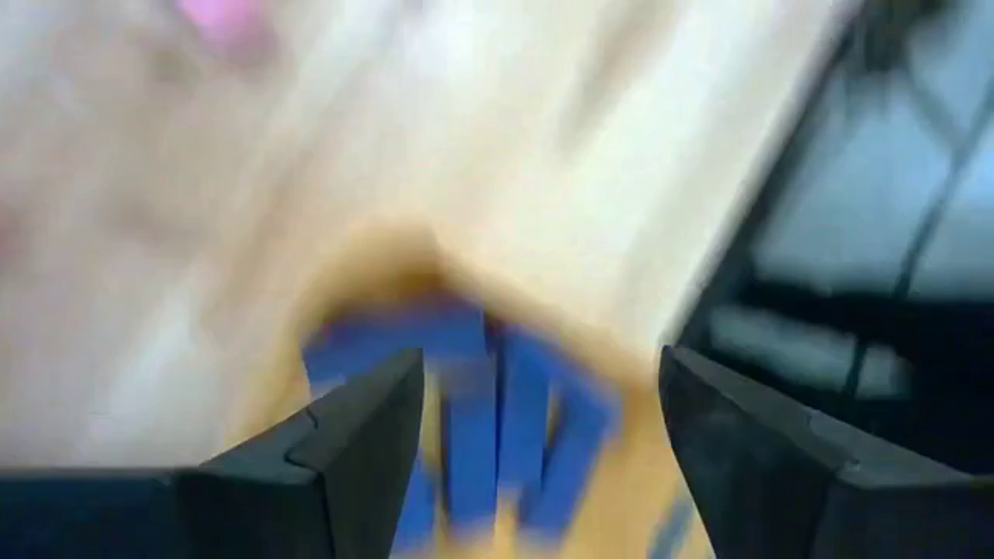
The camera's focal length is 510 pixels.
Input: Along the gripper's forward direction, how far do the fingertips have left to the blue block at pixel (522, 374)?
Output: around 4.7in
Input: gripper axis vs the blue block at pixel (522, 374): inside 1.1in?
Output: no
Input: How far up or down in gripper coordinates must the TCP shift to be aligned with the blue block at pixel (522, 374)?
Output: down: 2.8in
